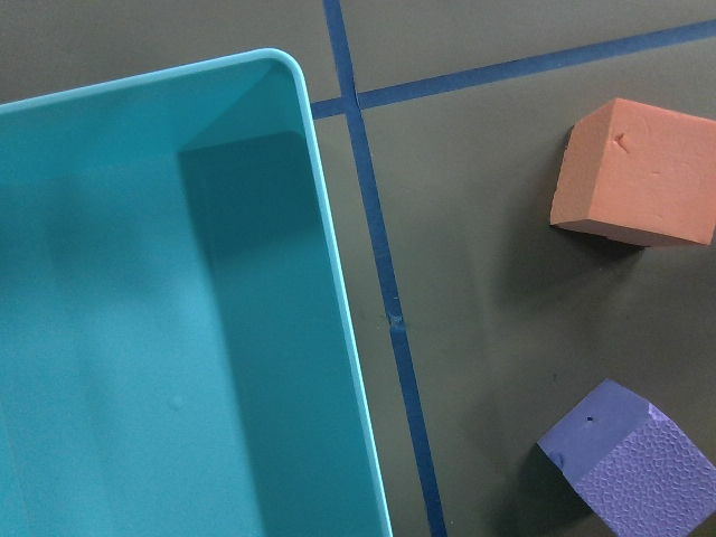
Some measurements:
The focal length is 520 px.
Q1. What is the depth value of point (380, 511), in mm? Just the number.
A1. 225

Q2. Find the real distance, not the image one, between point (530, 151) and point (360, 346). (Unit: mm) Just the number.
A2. 156

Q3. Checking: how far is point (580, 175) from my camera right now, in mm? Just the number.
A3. 279

